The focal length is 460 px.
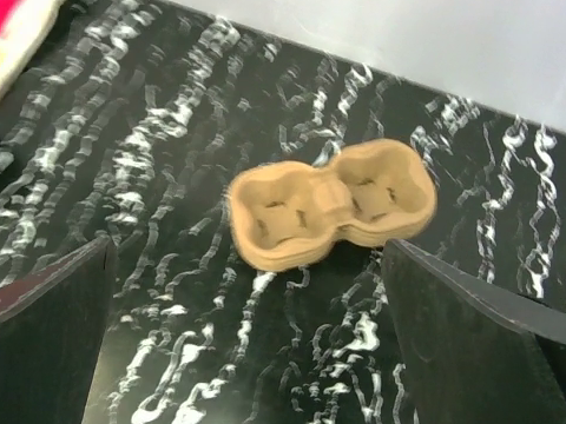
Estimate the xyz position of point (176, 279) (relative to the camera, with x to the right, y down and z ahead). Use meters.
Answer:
(-0.121, 0.076, 0.519)

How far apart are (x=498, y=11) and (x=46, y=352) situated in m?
0.56

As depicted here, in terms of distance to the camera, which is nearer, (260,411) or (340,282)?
(260,411)

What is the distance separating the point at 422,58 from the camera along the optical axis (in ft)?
2.00

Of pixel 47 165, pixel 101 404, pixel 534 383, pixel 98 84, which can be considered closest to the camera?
pixel 534 383

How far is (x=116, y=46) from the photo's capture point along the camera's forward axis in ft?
2.13

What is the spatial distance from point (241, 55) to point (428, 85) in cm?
26.7

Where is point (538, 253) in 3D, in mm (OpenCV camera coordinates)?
(296, 48, 556)

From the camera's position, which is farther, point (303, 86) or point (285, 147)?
point (303, 86)

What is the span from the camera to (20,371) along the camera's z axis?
0.284 ft

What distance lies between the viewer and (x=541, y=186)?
1.941 ft

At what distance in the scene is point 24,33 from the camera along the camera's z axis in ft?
2.02

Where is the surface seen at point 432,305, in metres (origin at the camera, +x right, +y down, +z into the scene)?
(0.035, 0.022, 0.111)

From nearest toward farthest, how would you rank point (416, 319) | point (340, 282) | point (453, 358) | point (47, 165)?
point (453, 358) → point (416, 319) → point (340, 282) → point (47, 165)

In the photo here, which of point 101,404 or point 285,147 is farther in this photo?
point 285,147

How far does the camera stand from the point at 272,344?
498 millimetres

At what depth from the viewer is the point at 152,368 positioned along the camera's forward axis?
0.48m

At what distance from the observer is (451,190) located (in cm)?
58.3

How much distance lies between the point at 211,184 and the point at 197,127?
0.09 m

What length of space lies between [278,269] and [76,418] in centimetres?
36.7

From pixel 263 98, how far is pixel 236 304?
0.28 m

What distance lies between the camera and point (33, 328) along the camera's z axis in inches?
3.59

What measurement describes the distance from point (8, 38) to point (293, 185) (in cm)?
45.8
